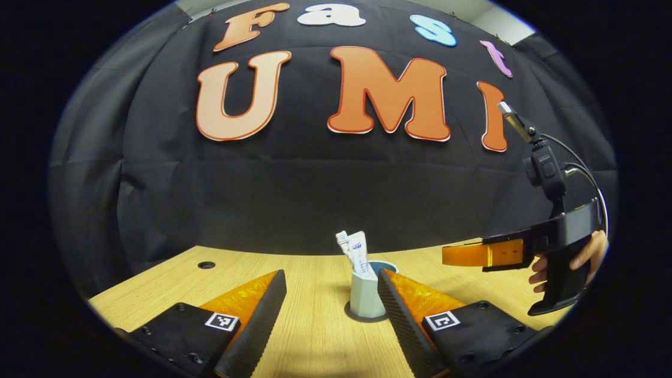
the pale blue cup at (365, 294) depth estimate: 0.283 m
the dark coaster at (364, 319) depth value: 0.284 m
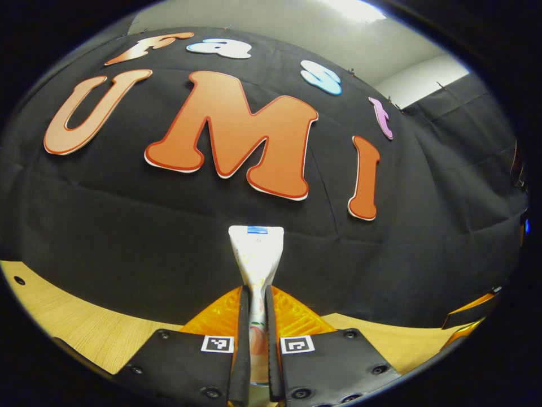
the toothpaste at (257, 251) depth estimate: 0.135 m
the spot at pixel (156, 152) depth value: 0.305 m
